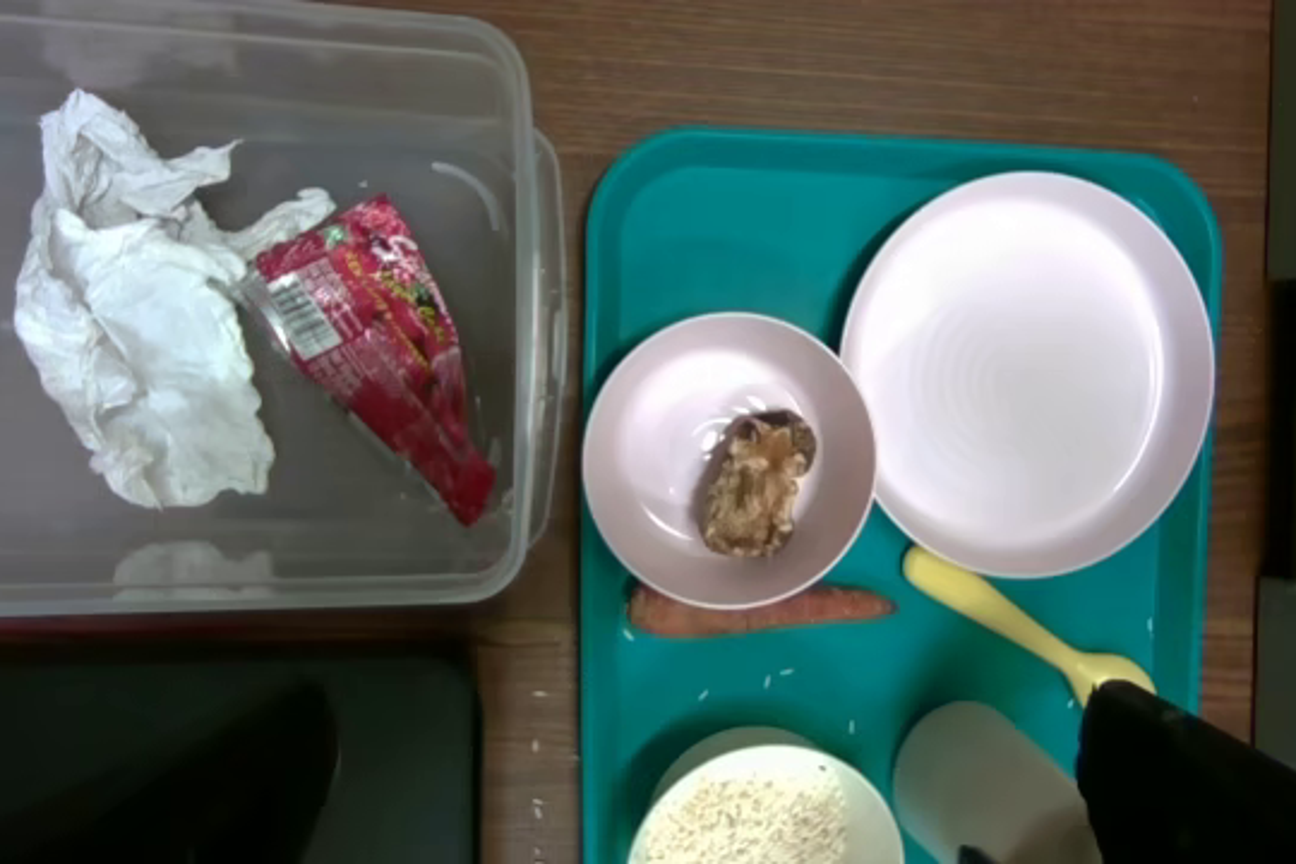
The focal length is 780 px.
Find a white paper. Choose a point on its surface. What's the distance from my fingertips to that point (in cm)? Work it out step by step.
Where the fingertips would meet: pixel (703, 709), depth: about 9.5 cm
White paper: pixel (135, 267), depth: about 28.9 cm
Forward = object depth - fingertip depth = 28.9 - 9.5 = 19.4 cm
Right of the fingertips: about -21.4 cm
Down from the fingertips: about -9.6 cm
Distance = sqrt(forward^2 + right^2 + down^2) = sqrt(19.4^2 + (-21.4)^2 + (-9.6)^2) = 30.4 cm
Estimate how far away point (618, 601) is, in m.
0.357
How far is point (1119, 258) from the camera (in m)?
0.374
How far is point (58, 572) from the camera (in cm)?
32.1
